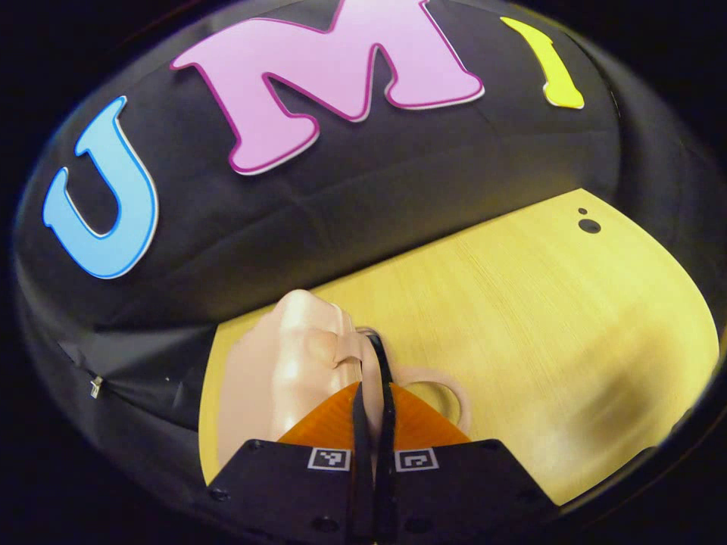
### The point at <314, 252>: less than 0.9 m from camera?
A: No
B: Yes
B

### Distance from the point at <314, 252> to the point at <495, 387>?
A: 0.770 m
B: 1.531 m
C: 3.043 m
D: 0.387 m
D

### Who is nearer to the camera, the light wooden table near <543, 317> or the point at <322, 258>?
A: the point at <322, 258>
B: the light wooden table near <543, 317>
B

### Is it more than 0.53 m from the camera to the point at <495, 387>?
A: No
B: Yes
A

